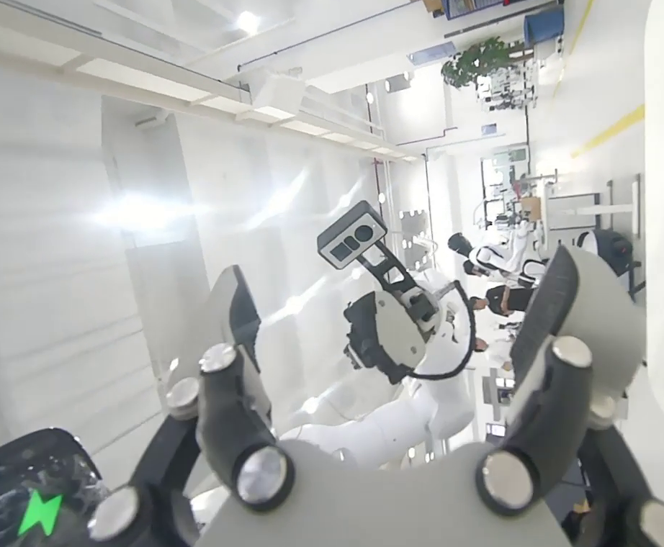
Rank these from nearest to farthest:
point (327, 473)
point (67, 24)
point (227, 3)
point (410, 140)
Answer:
point (327, 473), point (67, 24), point (227, 3), point (410, 140)

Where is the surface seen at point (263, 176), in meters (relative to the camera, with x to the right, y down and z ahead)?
(-1.071, -1.614, 5.423)

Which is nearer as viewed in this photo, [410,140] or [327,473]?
[327,473]

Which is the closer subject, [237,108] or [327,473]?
[327,473]

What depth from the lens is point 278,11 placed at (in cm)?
512.0

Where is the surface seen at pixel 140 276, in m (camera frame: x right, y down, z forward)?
(-2.360, 0.007, 4.584)

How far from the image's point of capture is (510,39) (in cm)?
420.8

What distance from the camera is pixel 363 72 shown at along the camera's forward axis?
16.613 feet

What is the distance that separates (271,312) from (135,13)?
4.234 metres

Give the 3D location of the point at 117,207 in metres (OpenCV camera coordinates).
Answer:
(-2.574, -0.849, 4.451)

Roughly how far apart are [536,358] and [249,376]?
0.073 meters

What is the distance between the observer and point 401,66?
4.952 metres

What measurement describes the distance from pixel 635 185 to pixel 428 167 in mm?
4777

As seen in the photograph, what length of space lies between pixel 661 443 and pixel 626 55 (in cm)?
288.3

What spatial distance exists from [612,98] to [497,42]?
2807 mm

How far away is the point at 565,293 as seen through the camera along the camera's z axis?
72 mm

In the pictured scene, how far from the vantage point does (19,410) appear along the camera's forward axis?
4.061m

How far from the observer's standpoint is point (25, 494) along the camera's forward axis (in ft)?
1.675

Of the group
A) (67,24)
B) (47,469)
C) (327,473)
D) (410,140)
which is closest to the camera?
(327,473)

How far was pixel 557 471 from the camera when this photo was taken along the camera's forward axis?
0.185 feet

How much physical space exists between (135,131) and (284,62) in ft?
8.275

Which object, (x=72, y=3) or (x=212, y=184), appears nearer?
(x=72, y=3)

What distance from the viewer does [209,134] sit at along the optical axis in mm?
4938
